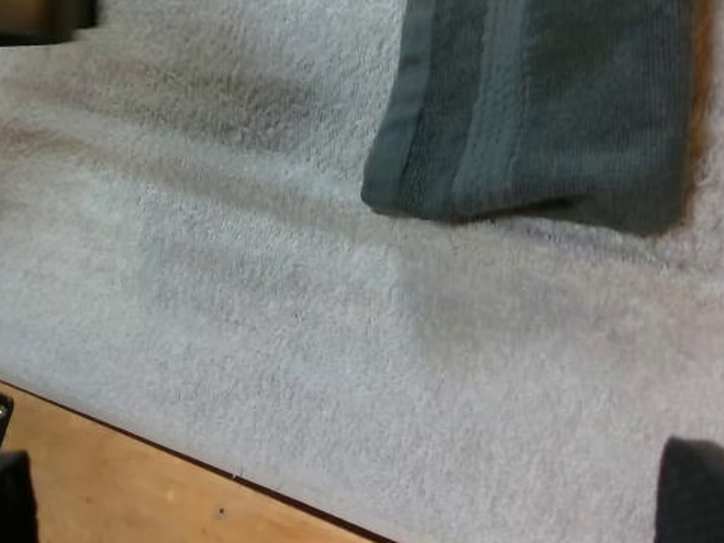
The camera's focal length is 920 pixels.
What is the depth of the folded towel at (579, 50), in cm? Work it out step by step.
True size ≈ 12.9 cm
Edges: (402, 38), (692, 58)
Size in pixels = √((692 - 402)² + (58 - 38)²) = 291 px
Distance from the camera = focal length · true size / size in pixels = 920 · 12.9 / 291 = 40.8 cm
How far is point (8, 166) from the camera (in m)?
0.642
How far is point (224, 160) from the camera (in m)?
0.533
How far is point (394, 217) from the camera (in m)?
0.462
